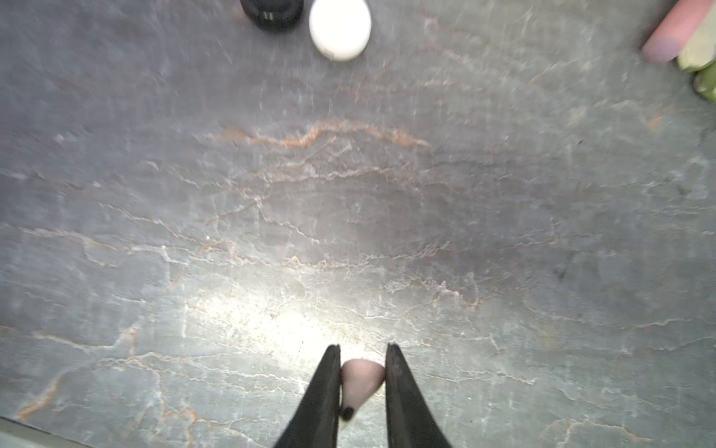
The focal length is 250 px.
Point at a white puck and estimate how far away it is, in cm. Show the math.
Pixel: (339, 19)
Edges: (309, 30), (370, 30)
Size in the image = 370 − 309 = 61 px
Actual size ≈ 4.9 cm
Depth = focal length × actual size ÷ size in the image = 250 × 4.9 ÷ 61 = 20.1 cm
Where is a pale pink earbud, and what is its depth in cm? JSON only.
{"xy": [361, 372], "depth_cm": 9.2}
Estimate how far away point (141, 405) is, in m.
0.191
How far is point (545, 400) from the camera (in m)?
0.216
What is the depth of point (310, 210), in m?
0.208
